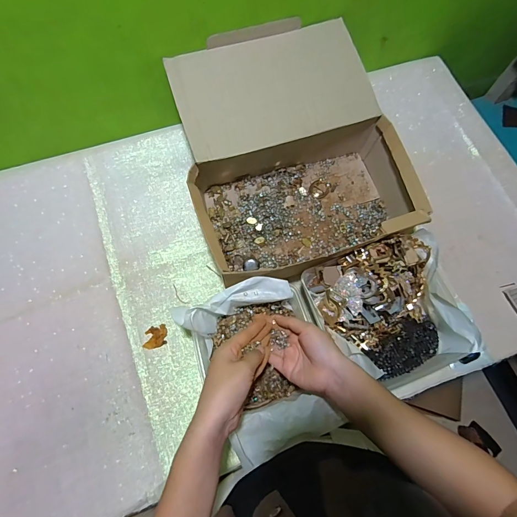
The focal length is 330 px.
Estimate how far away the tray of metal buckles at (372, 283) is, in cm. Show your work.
Edge pixels: (362, 248), (416, 381)
Physical span: about 21.6 cm
Span in pixels = sqrt((416 - 362)^2 + (381 - 248)^2) = 144 px
Depth = focal length * physical span / span in pixels = 330 * 21.6 / 144 = 49.5 cm
